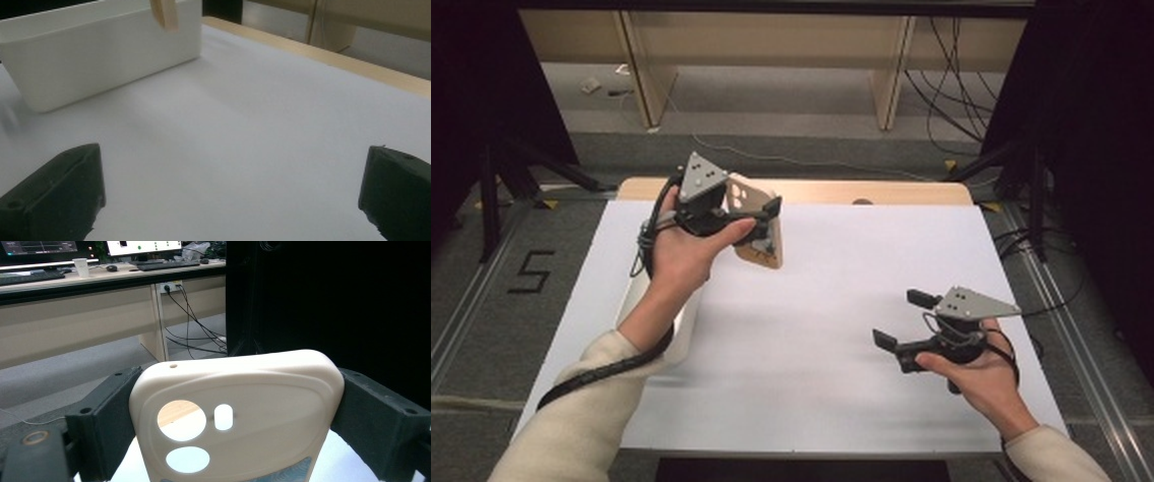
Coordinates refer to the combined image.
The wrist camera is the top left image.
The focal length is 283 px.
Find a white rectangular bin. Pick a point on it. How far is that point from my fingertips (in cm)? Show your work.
Where the fingertips would meet: pixel (226, 152), depth ≈ 11.2 cm
White rectangular bin: pixel (99, 44), depth ≈ 34.7 cm
Forward = object depth − fingertip depth = 34.7 − 11.2 = 23.5 cm
Right of the fingertips ≈ -13.9 cm
Down from the fingertips ≈ -11.9 cm
Straight-line distance = √(forward² + right² + down²) = √(23.5² + (-13.9)² + (-11.9)²) = 29.8 cm
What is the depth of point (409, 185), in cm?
7.4
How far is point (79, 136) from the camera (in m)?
0.315
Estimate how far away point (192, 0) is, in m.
0.394
